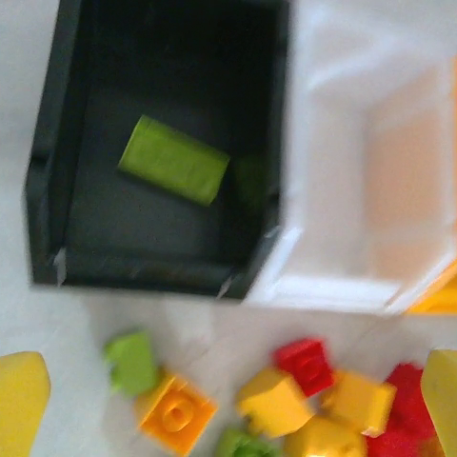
Q: which object is closer to the fingertips, the green lego near (134, 375) or the black bin near (197, 66)? just the name please.
A: The green lego
Q: In this gripper-camera view, which is closer to the fingertips: the yellow lego near (273, 402) or the white bin near (371, 233)?
A: The yellow lego
